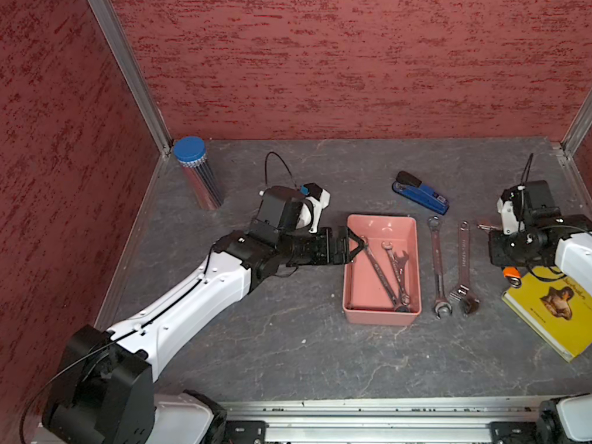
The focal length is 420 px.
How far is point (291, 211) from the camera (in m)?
0.661
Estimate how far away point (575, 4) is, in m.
0.943
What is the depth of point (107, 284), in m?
0.999
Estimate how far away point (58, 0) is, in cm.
81.9
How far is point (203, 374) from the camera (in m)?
0.835
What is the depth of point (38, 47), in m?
0.768
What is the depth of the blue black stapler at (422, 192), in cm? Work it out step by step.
Physical span ≈ 15.1 cm
Edges: (395, 179), (449, 206)
Span in pixels = √((449 - 395)² + (206 - 179)²) = 60 px
Depth = focal length · physical span / span in pixels = 420 · 15.1 / 60 = 105.7 cm
